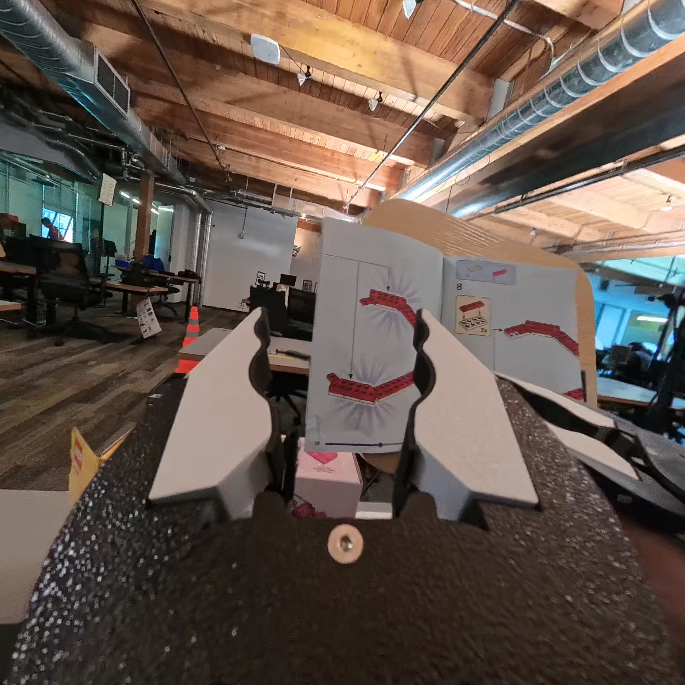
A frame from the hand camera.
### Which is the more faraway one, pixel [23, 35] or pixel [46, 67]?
Pixel [46, 67] is farther.

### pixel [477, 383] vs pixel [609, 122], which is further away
Pixel [609, 122] is the farther one.

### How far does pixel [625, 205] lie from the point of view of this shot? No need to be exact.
Around 16 feet.

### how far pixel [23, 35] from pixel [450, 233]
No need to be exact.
Roughly 13 feet.

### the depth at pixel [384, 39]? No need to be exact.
I'd say 9 feet.

